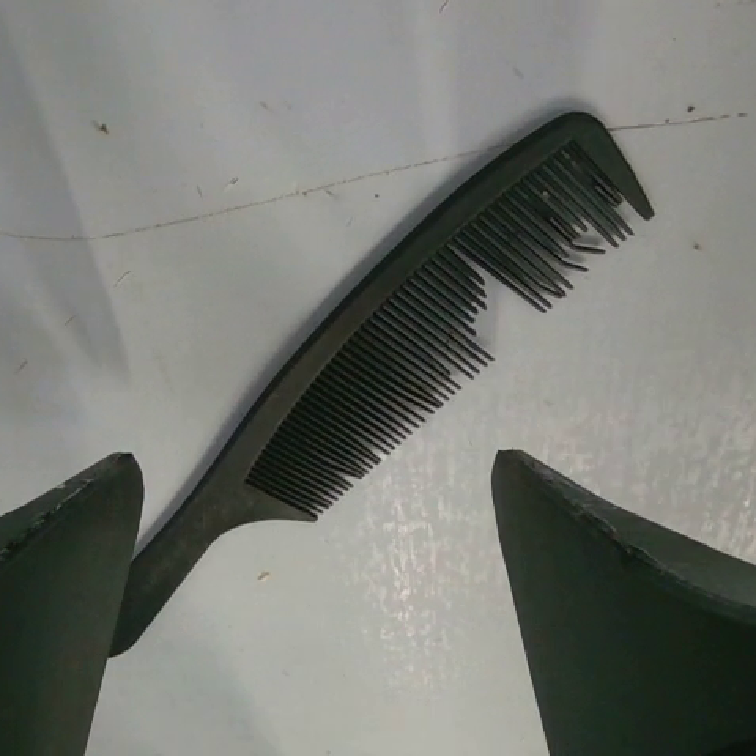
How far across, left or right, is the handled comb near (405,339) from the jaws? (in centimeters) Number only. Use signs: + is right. +2
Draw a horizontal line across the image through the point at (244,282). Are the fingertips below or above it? below
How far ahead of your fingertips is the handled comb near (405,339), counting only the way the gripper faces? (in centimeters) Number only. 2
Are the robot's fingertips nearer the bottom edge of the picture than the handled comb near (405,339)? yes
